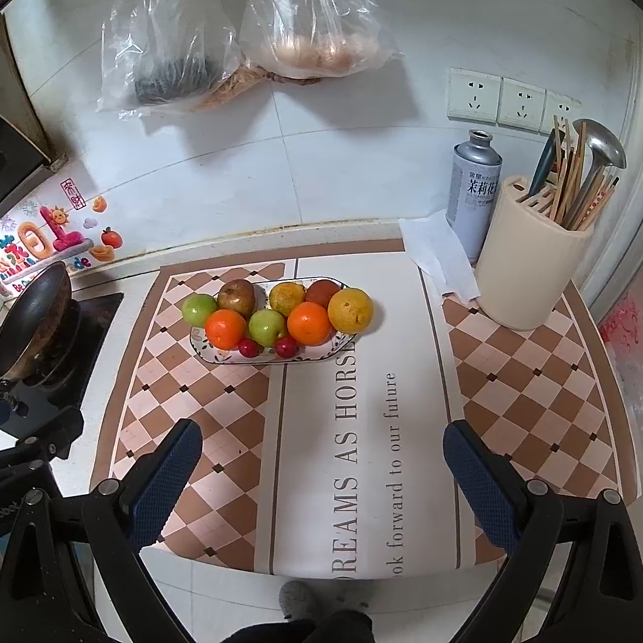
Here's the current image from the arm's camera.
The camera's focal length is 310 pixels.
**Question:** Which edge of the photo, right or left, is the grey spray can at (475, 191) nearer to?
**Answer:** right

**Question:** Would turning the camera to the left make the grey spray can at (475, 191) drift toward the edge of the frame?
**Answer:** yes

**Question:** Is the strip of image to the left of the cream utensil holder at (531, 277) wider than the strip to its right?
**Answer:** yes

